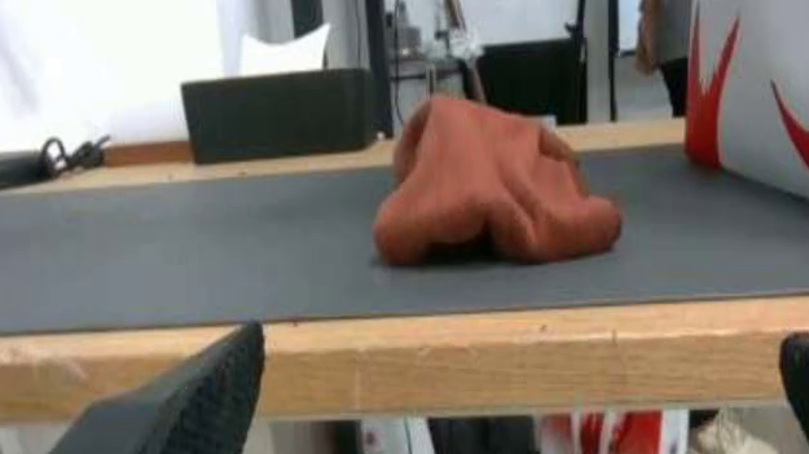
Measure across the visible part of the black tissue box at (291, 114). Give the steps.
Actual size: about 24.6 cm
Edge pixels: (188, 123), (373, 107)
Size in the image = sqrt((373 - 188)^2 + (123 - 107)^2) = 186 px
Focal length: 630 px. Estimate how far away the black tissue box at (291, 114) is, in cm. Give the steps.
Distance from the camera = focal length * actual size / size in the image = 630 * 24.6 / 186 = 83.3 cm
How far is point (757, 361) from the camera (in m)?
0.243
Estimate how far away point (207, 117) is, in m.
0.833
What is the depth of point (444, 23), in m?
2.859
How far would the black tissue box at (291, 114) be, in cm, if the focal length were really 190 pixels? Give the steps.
Distance from the camera = focal length * actual size / size in the image = 190 * 24.6 / 186 = 25.1 cm
